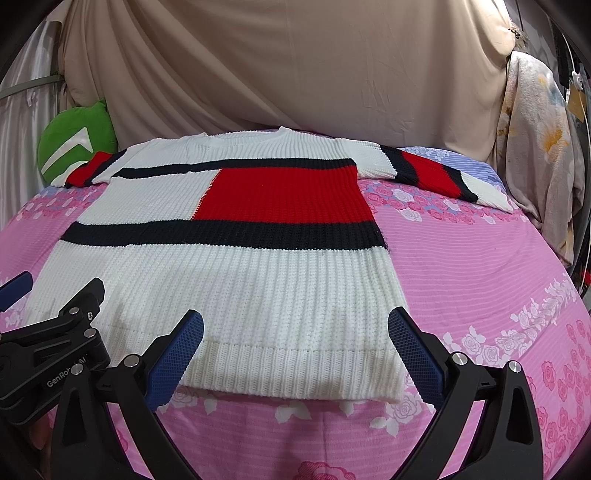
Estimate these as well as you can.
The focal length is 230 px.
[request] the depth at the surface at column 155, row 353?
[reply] It's 0.069 m away.
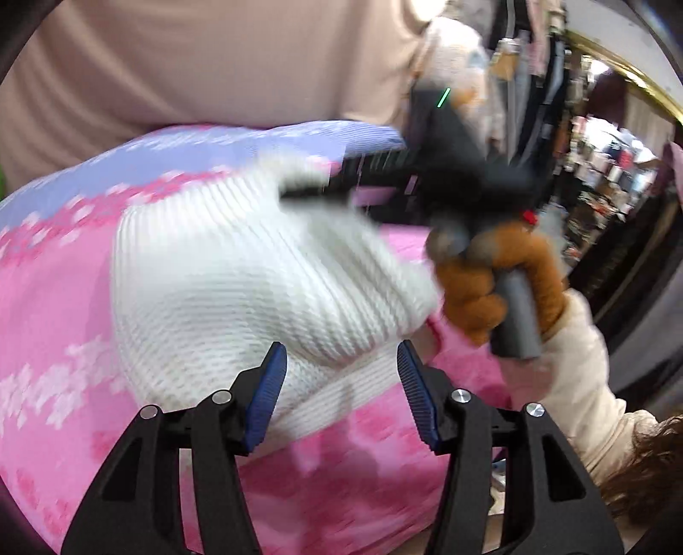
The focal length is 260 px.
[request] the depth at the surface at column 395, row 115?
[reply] It's 0.731 m away.
